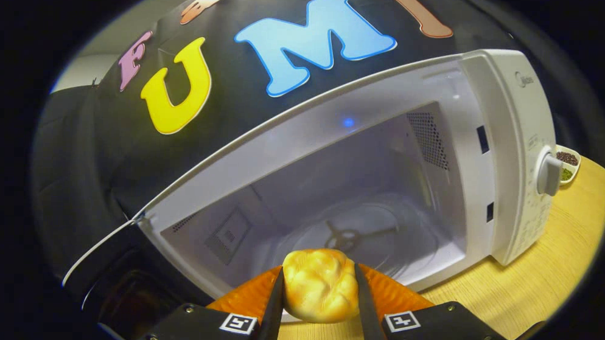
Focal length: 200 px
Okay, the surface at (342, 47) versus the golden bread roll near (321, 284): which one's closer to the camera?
The golden bread roll near (321, 284).
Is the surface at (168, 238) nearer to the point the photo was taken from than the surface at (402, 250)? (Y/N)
Y.
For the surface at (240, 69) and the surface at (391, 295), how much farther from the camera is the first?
About 35.1 cm.
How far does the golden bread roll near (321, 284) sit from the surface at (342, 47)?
About 50.5 cm.
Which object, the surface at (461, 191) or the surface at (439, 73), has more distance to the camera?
The surface at (461, 191).
